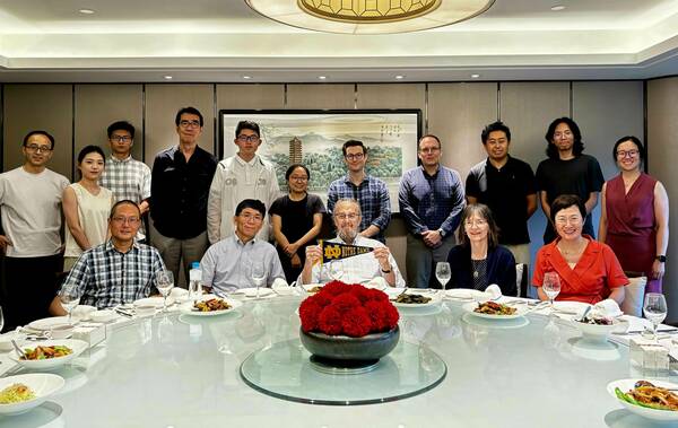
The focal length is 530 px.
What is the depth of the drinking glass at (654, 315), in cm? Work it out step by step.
Opposite edges: (655, 292), (655, 338)
Real size ≈ 16.7 cm
Size in the image = 338 − 292 = 46 px
Distance from the camera = focal length × real size ÷ size in the image = 530 × 16.7 ÷ 46 = 192.4 cm
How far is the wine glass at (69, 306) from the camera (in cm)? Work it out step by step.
Opposite edges: (61, 290), (75, 321)
Real size ≈ 13.6 cm
Size in the image = √((75 − 61)² + (321 − 290)²) = 34 px
Distance from the camera = focal length × real size ÷ size in the image = 530 × 13.6 ÷ 34 = 212.0 cm
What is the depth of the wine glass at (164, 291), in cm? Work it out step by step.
Opposite edges: (164, 269), (164, 310)
Real size ≈ 18.7 cm
Size in the image = 310 − 269 = 41 px
Distance from the camera = focal length × real size ÷ size in the image = 530 × 18.7 ÷ 41 = 241.7 cm
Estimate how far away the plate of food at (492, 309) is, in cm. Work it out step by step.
Opposite edges: (465, 309), (526, 311)
Real size ≈ 26.4 cm
Size in the image = √((526 − 465)² + (311 − 309)²) = 61 px
Distance from the camera = focal length × real size ÷ size in the image = 530 × 26.4 ÷ 61 = 229.4 cm
